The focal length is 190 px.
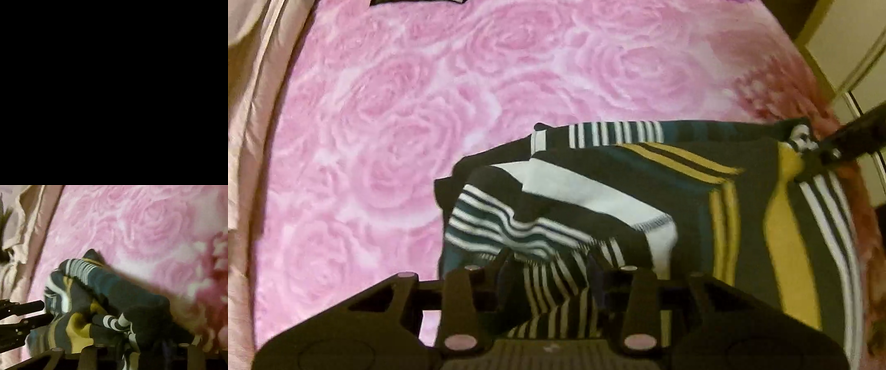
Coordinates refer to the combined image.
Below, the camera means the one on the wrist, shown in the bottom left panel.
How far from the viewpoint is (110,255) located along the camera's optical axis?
293 mm

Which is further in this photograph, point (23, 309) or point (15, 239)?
point (15, 239)

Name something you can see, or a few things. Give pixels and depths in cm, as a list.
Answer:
- garment [100, 297]: 20.5 cm

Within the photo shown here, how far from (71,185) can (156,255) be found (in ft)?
1.463

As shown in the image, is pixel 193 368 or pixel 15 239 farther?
pixel 15 239

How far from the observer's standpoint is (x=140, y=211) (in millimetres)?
268

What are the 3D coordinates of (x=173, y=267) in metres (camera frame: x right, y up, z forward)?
(0.065, 0.012, 0.204)

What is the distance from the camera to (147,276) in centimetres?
23.1

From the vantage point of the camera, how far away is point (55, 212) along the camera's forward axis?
58.4 cm

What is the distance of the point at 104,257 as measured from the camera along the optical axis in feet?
0.994

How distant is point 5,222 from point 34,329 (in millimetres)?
471

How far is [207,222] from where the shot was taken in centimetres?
18.3

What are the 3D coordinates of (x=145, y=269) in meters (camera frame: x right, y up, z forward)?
(0.038, 0.010, 0.236)

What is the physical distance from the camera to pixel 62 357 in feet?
0.267

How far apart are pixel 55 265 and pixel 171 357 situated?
0.416m

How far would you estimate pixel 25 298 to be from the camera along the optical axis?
0.575m

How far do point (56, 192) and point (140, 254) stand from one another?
0.501 meters

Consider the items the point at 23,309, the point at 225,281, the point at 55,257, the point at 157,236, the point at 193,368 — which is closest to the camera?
the point at 193,368
